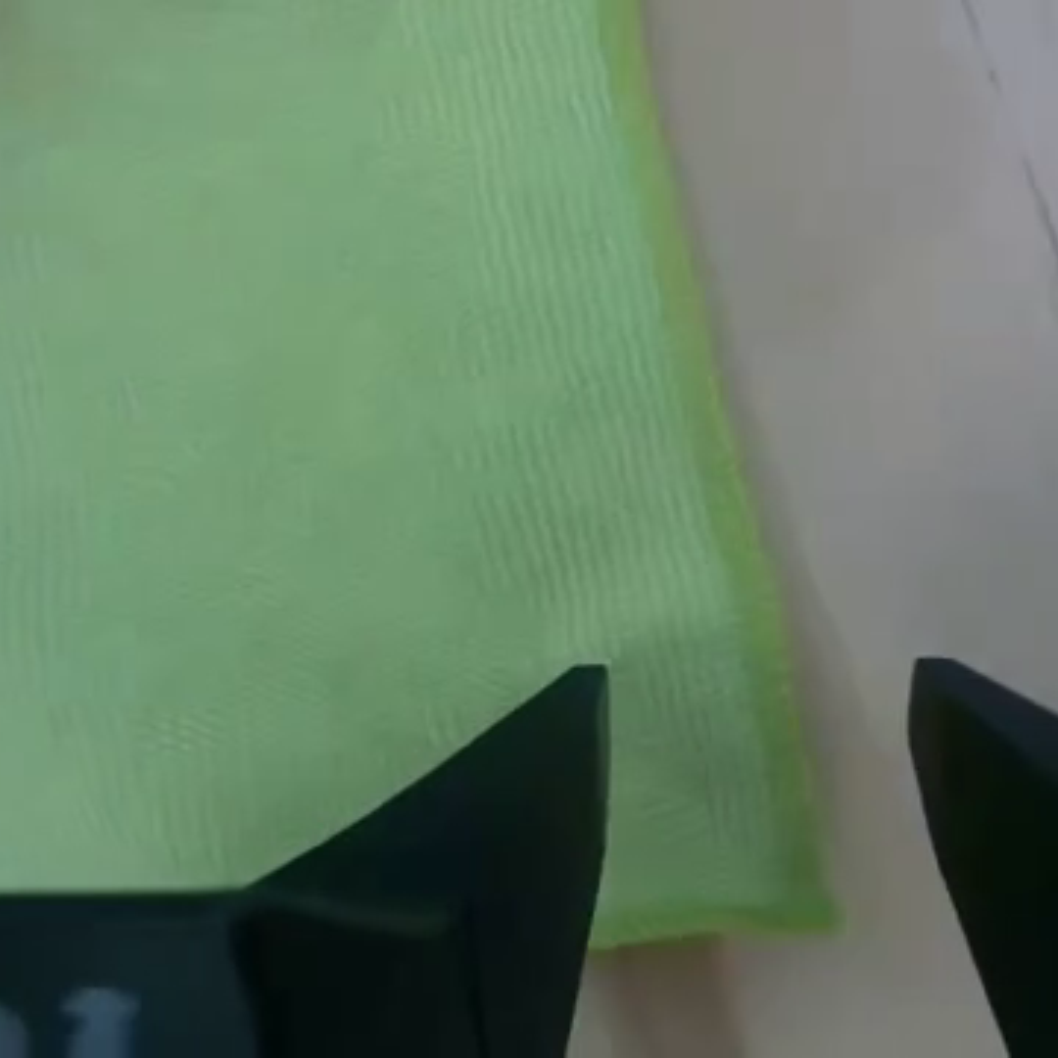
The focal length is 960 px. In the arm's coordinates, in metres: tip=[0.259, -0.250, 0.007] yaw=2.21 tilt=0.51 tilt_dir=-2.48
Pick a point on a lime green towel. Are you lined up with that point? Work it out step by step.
Lime green towel: pixel (224, 445)
Going straight down, the gripper lands at: (747, 703)
Offset right in the picture ≈ -0.070 m
Offset up in the picture ≈ 0.035 m
Picture right, in the arm's axes = (cos(yaw), sin(yaw)) = (cos(2.21), sin(2.21)) = (-0.597, 0.803)
Picture up, in the arm's axes = (-sin(yaw), cos(yaw)) = (-0.803, -0.597)
Move = offset right * picture right + offset up * picture up = -0.070 * (-0.597, 0.803) + 0.035 * (-0.803, -0.597) = (0.014, -0.077) m
Target = tip + move = (0.259, -0.250) + (0.014, -0.077) = (0.273, -0.327) m
Length of the move = sqrt(0.014^2 + (-0.077)^2) = 0.078 m
Lined up (within 0.02 m)? 0.078 >= 0.02, so no
